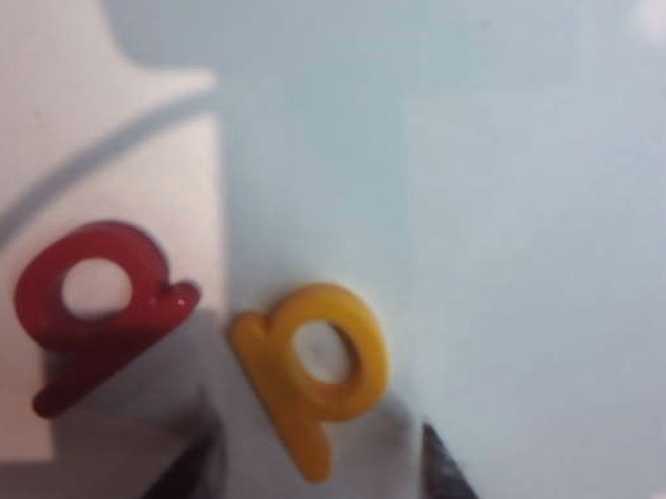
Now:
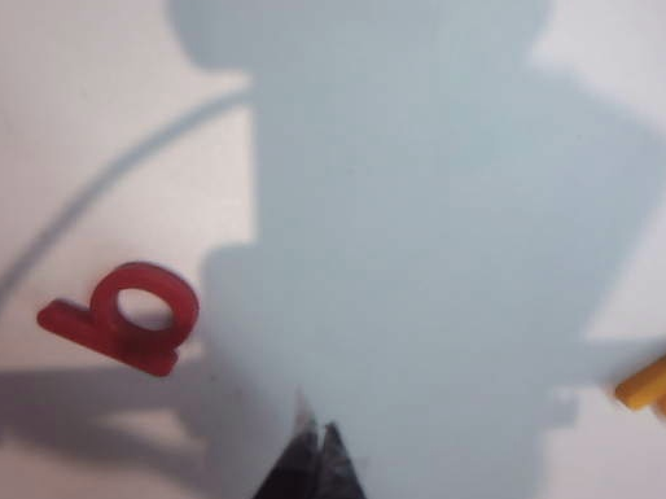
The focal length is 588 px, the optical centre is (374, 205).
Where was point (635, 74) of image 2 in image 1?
out of view
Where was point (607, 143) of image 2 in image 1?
out of view
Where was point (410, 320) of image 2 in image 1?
[563, 253]
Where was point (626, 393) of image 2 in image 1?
out of view
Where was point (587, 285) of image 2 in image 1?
out of view
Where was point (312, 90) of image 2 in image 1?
out of view
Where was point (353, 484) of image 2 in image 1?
on the gripper
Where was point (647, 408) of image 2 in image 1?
out of view
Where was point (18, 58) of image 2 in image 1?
out of view
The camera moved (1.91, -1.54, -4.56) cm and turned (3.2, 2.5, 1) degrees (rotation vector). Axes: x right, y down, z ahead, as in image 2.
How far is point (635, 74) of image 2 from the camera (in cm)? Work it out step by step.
Same point in image 1: out of view, so can't triangulate
Depth by eye ≈ 14.1 cm
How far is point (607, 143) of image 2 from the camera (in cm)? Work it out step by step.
Same point in image 1: out of view, so can't triangulate
Depth by eye ≈ 14.4 cm
